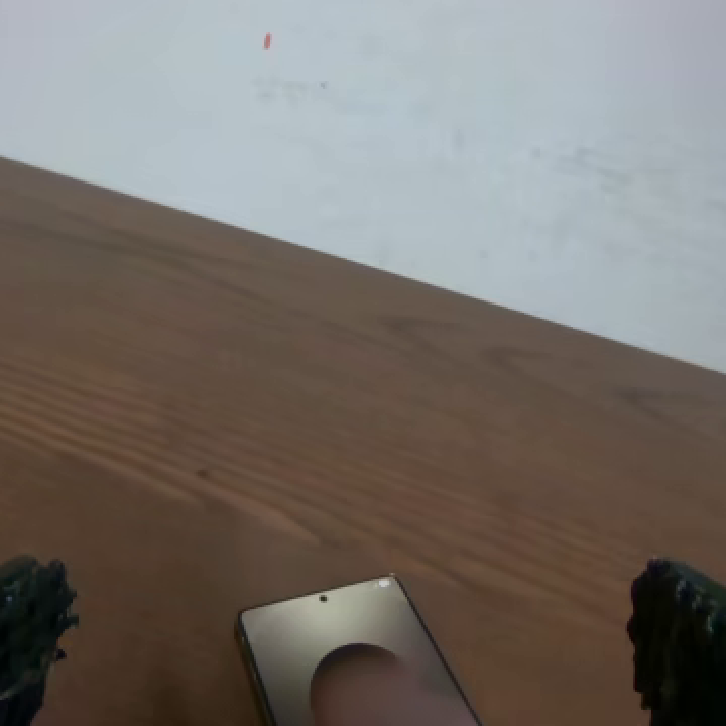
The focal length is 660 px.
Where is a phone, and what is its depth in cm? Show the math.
Pixel: (349, 668)
Edges: (254, 693), (437, 649)
Span in the image = √((437 − 254)² + (693 − 649)²) = 188 px
Actual span ≈ 7.8 cm
Depth = focal length × actual span / span in the image = 660 × 7.8 / 188 = 27.4 cm
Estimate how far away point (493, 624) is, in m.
0.305
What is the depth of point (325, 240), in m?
0.629
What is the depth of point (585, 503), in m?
0.398
